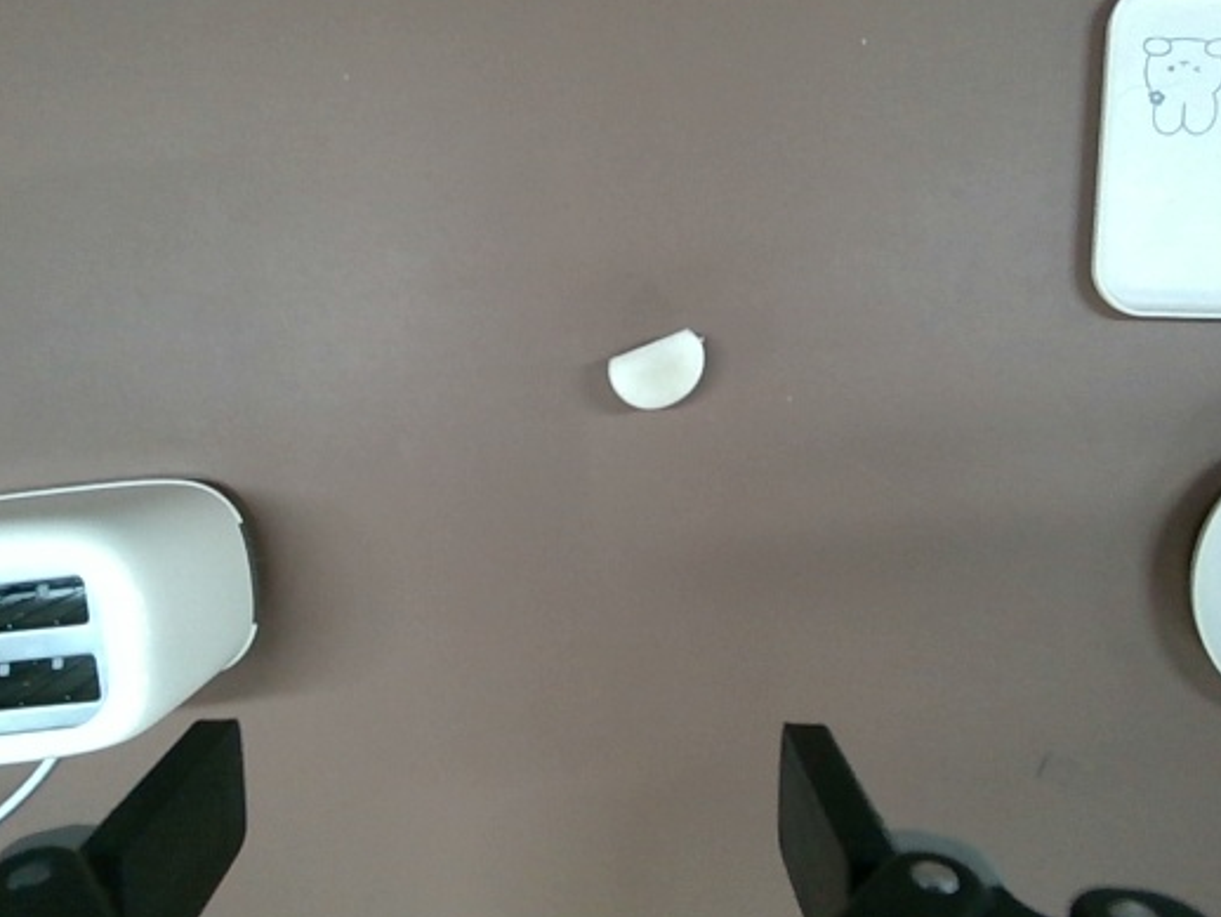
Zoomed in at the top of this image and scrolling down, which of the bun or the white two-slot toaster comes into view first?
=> the bun
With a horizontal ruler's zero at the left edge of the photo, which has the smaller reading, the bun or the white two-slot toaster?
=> the white two-slot toaster
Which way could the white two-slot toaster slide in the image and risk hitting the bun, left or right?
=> right
